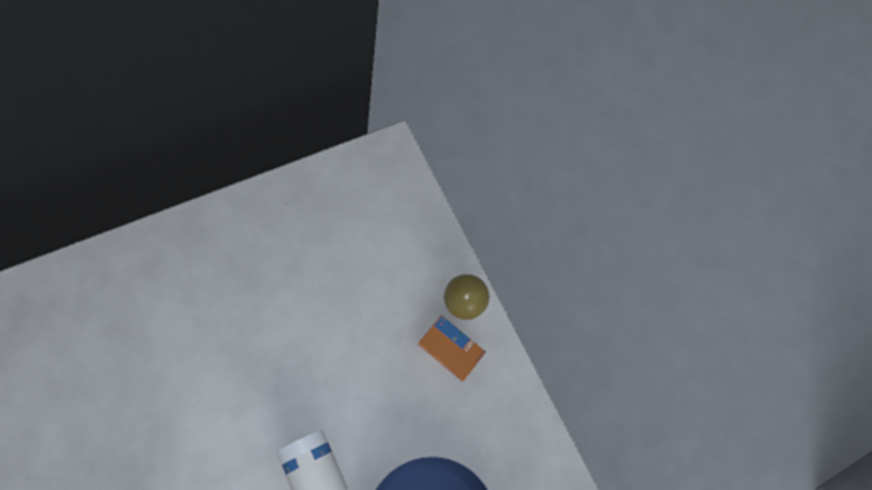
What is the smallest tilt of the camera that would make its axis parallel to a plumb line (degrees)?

20 deg

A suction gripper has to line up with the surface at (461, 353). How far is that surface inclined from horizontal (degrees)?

0 deg

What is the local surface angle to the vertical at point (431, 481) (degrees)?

90 deg

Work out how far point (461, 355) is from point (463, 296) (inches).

3.0 inches

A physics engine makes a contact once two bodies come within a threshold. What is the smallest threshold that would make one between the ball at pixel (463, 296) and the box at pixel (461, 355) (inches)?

0.3 inches

